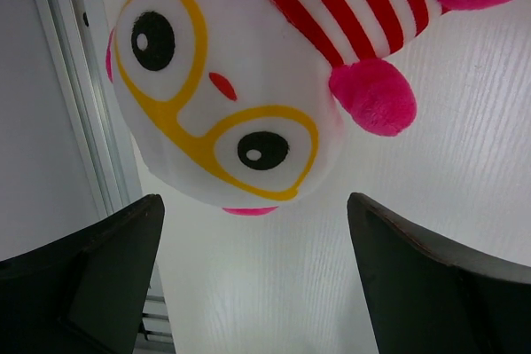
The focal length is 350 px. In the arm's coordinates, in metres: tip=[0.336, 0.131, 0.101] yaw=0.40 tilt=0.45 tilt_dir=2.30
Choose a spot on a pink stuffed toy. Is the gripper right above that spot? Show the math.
Pink stuffed toy: pixel (287, 37)
Going straight down, the gripper lands at: (257, 190)
Error right in the image: about 0.011 m
Error up in the image: about 0.067 m
Image right, in the arm's axes = (cos(yaw), sin(yaw)) = (cos(0.40), sin(0.40)) = (0.921, 0.389)
Image up, in the arm's axes = (-sin(yaw), cos(yaw)) = (-0.389, 0.921)
Move = error right * image right + error up * image up = 0.011 * (0.921, 0.389) + 0.067 * (-0.389, 0.921) = (-0.016, 0.066) m
New position = tip + move = (0.336, 0.131) + (-0.016, 0.066) = (0.320, 0.197) m
Length of the move = sqrt((-0.016)^2 + 0.066^2) = 0.068 m
Lined up (within 0.02 m)? 0.068 >= 0.02, so no
